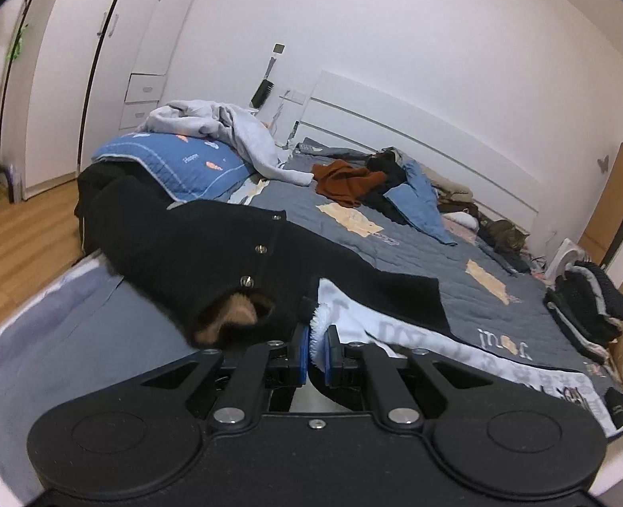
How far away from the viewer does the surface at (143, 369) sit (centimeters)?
26.4 cm.

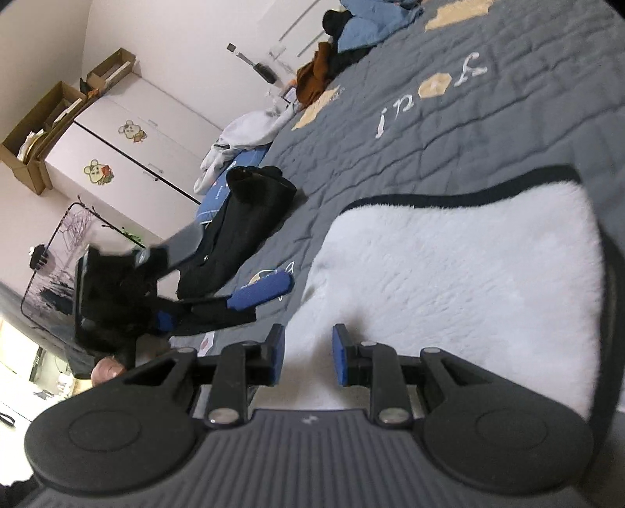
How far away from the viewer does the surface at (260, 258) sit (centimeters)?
46.6 cm.

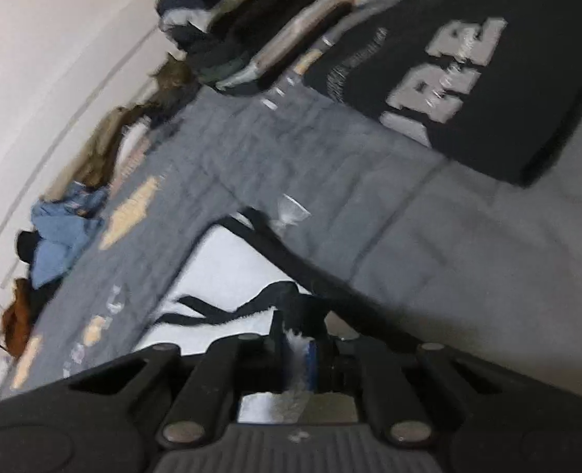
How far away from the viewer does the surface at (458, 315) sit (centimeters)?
17.3 cm.

